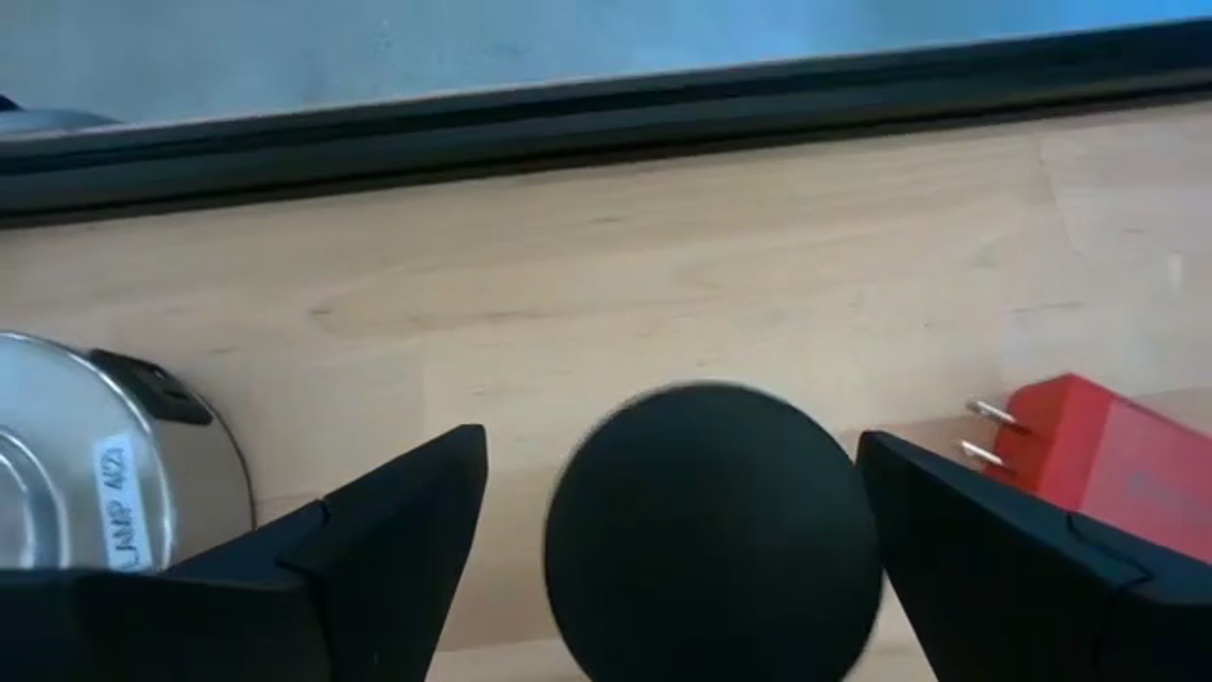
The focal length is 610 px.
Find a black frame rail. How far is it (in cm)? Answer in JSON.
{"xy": [606, 122], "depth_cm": 19.5}
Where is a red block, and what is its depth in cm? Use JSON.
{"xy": [1118, 455], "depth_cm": 15.3}
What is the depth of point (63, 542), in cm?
13.6
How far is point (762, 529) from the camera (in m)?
0.081
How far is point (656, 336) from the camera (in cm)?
19.0
